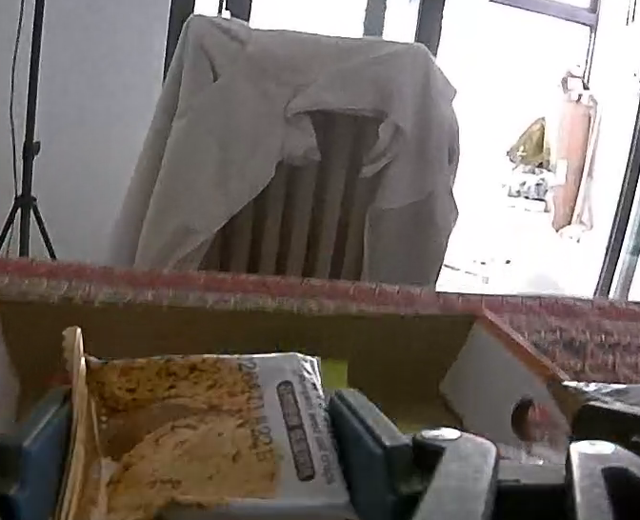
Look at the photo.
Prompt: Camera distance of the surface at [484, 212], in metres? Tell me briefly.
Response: The camera is separated from the surface at [484, 212] by 3.81m.

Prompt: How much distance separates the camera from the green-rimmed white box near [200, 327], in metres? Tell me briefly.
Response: There isn't a green-rimmed white box in this view.

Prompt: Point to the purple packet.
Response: I can't see the purple packet here.

